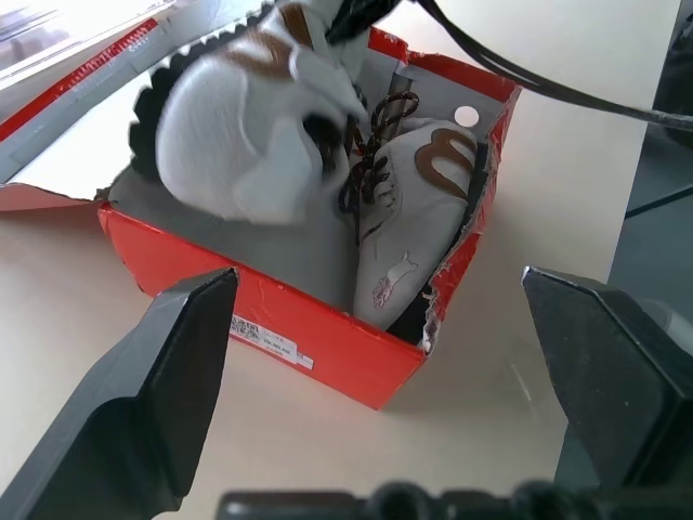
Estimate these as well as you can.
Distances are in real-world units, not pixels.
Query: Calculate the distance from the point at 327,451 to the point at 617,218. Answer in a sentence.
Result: distance from the point at 327,451 to the point at 617,218 is roughly 26.1 cm
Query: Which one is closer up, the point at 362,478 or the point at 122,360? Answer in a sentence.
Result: Looking at the point at 362,478 and the point at 122,360, the camera sits closer to the point at 122,360.
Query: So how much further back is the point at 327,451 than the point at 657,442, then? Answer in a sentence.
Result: The camera's distance to the point at 327,451 is greater than its distance to the point at 657,442 by 13.9 cm.
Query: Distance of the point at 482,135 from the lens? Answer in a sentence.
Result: The depth at the point at 482,135 is 27.3 cm.
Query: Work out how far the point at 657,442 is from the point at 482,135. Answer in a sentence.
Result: The distance of the point at 657,442 from the point at 482,135 is about 24.0 cm.
